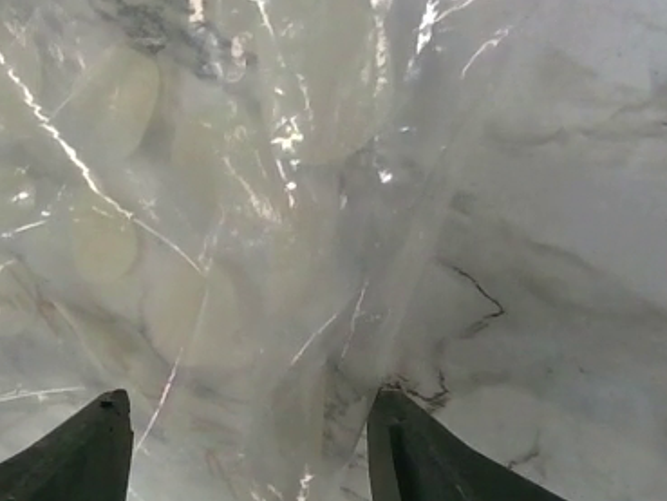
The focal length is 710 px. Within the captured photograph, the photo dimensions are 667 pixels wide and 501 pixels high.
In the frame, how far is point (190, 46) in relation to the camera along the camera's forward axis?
0.169m

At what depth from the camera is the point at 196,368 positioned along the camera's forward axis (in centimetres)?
20.7

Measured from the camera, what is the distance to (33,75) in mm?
197

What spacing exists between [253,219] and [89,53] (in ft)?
0.203

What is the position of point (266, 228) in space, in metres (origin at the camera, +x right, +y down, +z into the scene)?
(-0.017, -0.005, 0.177)

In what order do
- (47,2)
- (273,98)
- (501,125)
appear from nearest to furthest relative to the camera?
(501,125)
(273,98)
(47,2)

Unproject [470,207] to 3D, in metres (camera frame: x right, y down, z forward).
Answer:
(0.028, -0.009, 0.150)

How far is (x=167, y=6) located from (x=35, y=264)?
103mm

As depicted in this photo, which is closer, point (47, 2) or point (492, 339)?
point (492, 339)

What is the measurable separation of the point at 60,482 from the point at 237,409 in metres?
0.112

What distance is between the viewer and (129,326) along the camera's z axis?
21.5 centimetres

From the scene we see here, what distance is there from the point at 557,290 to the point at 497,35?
0.051 metres

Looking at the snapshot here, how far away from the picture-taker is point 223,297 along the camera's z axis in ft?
0.630

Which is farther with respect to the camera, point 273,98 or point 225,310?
point 225,310

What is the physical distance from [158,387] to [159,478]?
0.039 metres

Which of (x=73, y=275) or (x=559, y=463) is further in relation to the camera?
(x=73, y=275)

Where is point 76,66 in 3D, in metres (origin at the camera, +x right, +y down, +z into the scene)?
(-0.068, -0.049, 0.188)

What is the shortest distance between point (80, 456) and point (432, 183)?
0.291 feet

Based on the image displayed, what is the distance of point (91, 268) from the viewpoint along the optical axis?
0.703 ft

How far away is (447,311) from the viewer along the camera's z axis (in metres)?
0.161

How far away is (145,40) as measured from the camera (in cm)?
17.5

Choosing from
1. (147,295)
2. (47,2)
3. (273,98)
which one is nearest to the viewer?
(273,98)

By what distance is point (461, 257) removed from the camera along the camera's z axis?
15.5cm
